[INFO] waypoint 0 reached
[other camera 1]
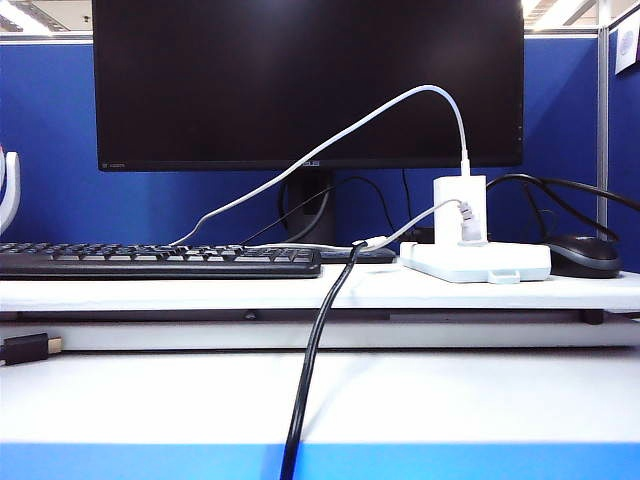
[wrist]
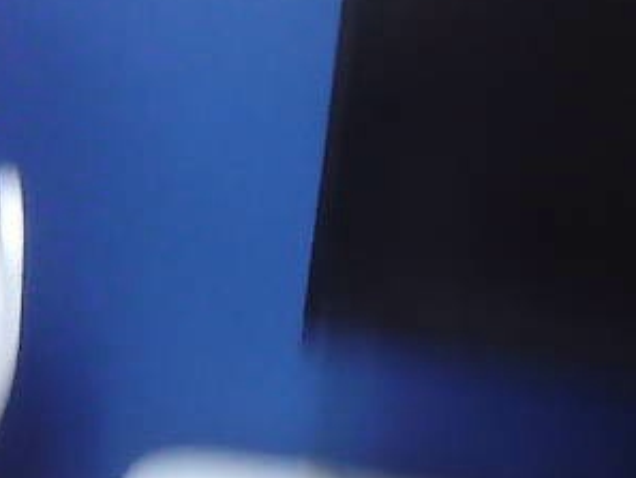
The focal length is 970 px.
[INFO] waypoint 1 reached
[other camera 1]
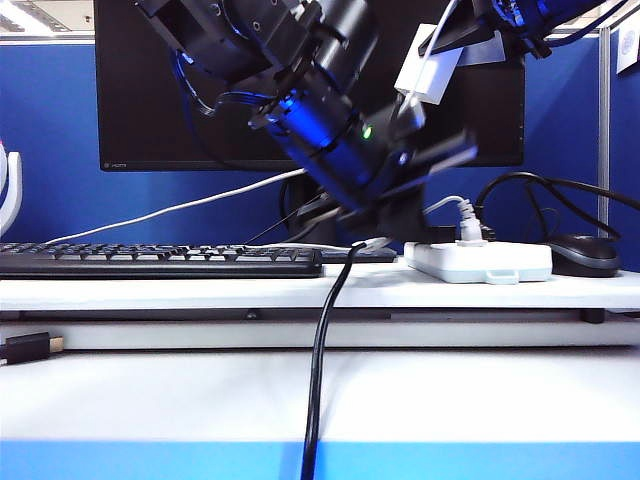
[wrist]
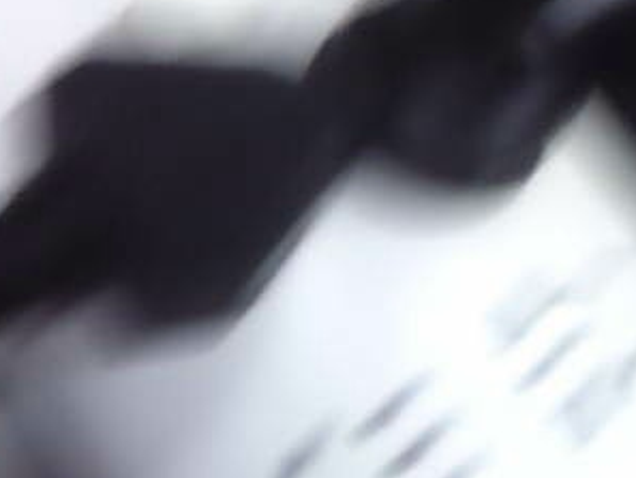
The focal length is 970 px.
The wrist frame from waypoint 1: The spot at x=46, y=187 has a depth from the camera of 12 cm.
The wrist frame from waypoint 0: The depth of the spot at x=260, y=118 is 63 cm.
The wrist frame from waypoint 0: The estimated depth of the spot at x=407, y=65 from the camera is 47 cm.
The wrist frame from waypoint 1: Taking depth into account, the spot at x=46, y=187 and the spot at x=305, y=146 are 3 cm apart.
